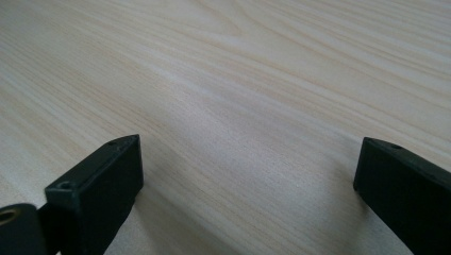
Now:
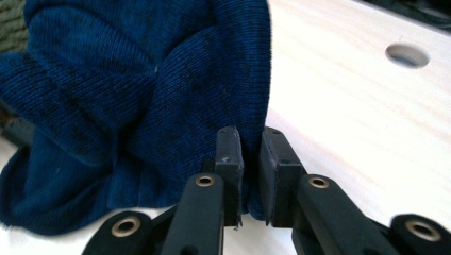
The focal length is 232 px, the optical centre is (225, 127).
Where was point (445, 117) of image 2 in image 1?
out of view
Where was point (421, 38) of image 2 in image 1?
out of view
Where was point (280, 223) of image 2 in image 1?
on the gripper
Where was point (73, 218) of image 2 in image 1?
out of view
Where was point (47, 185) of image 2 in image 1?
out of view
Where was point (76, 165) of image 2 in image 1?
out of view
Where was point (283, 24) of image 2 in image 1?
out of view
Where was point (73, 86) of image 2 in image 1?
out of view
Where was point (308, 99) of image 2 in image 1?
out of view
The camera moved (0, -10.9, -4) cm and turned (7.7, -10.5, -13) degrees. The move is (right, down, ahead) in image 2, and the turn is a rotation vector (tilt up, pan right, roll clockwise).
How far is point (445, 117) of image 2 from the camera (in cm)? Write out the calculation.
Same point in image 1: out of view, so can't triangulate
Depth ~ 23.8 cm
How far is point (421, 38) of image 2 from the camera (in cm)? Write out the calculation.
Same point in image 1: out of view, so can't triangulate
Depth ~ 31.9 cm
